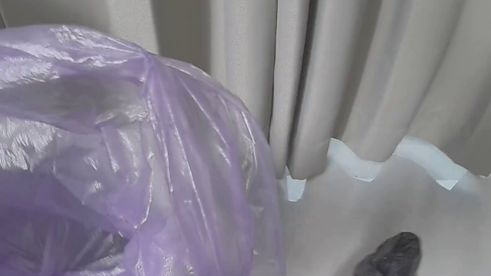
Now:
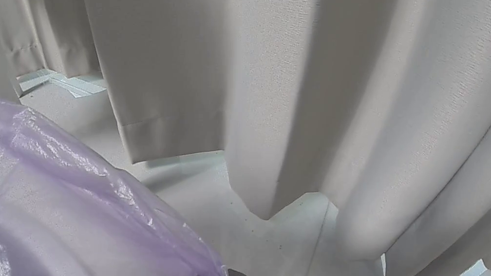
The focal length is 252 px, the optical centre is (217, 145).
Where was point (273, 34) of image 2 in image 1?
[139, 40]
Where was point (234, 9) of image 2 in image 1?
[115, 30]
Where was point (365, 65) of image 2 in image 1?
[201, 42]
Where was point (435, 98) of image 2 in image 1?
[235, 46]
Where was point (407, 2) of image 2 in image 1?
out of view
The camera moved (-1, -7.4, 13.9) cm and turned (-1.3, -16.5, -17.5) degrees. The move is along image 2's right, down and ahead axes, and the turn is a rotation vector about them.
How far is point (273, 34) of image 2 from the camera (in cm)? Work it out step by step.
Same point in image 1: (139, 40)
Lens distortion: too large to triangulate
Estimated depth ≈ 19.0 cm
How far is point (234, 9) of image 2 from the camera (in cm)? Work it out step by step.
Same point in image 1: (115, 30)
Lens distortion: too large to triangulate
Estimated depth ≈ 24.7 cm
